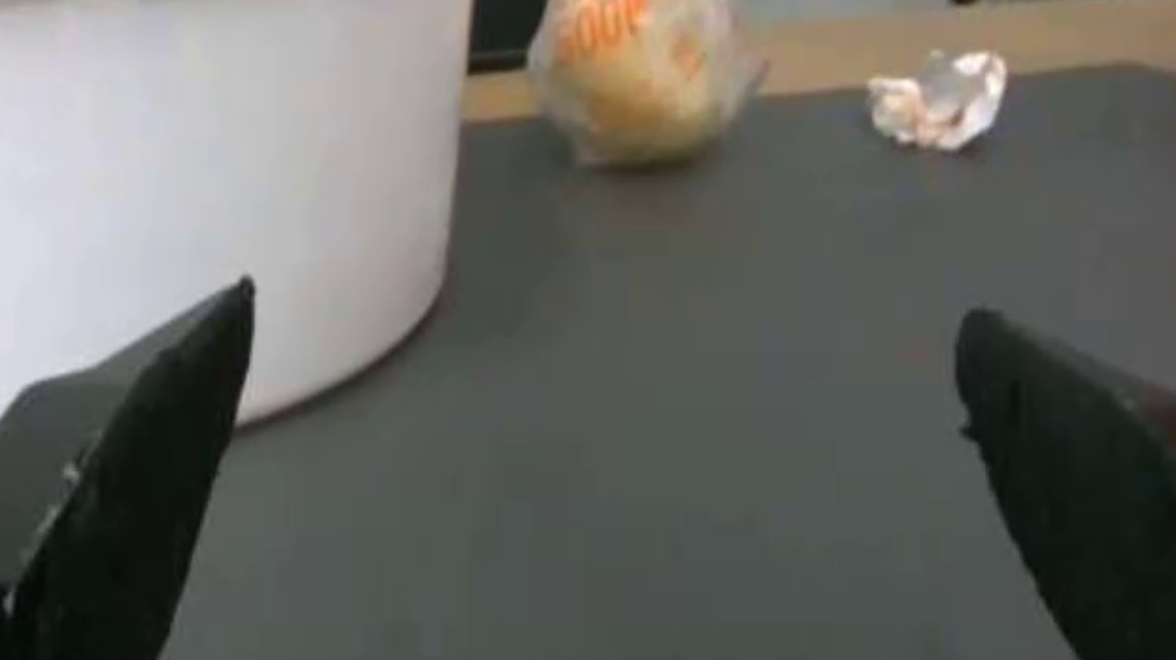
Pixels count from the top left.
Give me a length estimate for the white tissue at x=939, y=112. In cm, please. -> around 5.8 centimetres
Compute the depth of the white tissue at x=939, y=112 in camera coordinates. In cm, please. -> around 41.4 centimetres
